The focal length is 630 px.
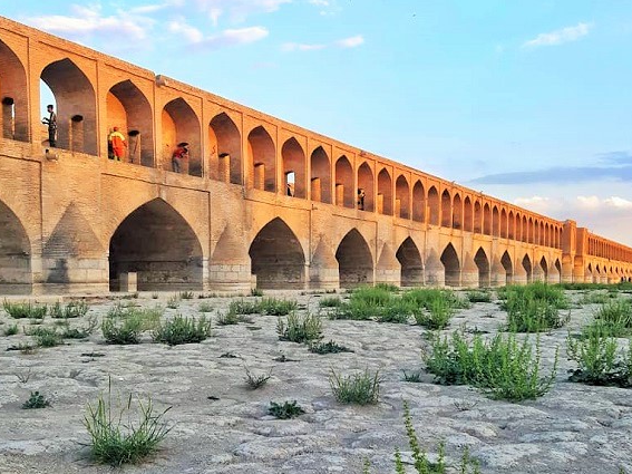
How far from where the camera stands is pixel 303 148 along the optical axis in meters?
23.7

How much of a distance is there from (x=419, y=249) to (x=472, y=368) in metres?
27.5

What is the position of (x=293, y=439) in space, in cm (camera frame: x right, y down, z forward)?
(-10, 89, 274)

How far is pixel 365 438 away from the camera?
109 inches

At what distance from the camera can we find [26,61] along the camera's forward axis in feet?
48.1

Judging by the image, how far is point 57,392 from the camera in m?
3.68

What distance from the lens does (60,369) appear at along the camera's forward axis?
14.2ft

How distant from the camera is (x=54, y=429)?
9.40ft

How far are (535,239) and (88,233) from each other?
40.6 meters

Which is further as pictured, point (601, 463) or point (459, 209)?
point (459, 209)

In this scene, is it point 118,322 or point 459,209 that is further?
point 459,209

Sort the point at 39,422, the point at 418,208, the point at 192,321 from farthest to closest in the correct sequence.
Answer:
the point at 418,208 → the point at 192,321 → the point at 39,422

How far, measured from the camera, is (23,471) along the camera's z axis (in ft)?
7.51

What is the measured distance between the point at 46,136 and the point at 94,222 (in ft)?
15.5

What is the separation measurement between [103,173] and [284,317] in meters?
9.10

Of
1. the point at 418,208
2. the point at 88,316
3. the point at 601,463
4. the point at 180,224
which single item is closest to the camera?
the point at 601,463

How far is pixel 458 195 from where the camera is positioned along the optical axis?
1426 inches

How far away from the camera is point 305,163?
23635 millimetres

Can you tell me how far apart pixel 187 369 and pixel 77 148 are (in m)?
13.8

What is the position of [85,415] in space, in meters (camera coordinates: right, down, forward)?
(-1.13, 0.88, 3.05)

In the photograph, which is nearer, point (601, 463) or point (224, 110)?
point (601, 463)

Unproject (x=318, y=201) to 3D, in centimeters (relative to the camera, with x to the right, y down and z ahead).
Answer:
(8, -137, 2442)

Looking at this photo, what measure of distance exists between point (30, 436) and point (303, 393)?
156 centimetres
